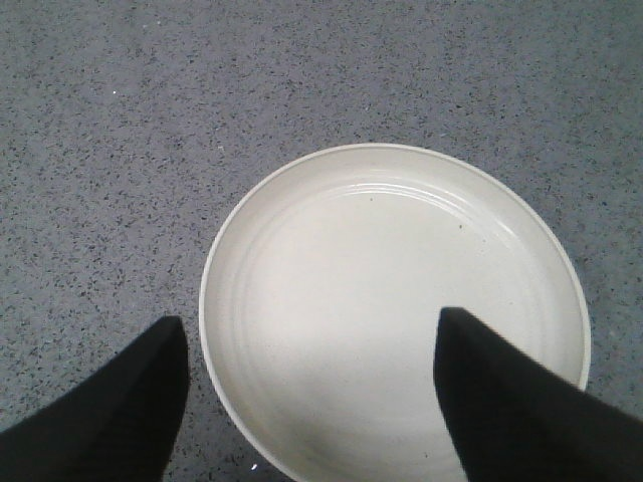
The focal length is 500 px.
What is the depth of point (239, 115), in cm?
36.2
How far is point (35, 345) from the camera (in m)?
0.272
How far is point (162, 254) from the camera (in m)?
0.301
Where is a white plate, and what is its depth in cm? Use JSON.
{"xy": [336, 263], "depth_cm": 29.1}
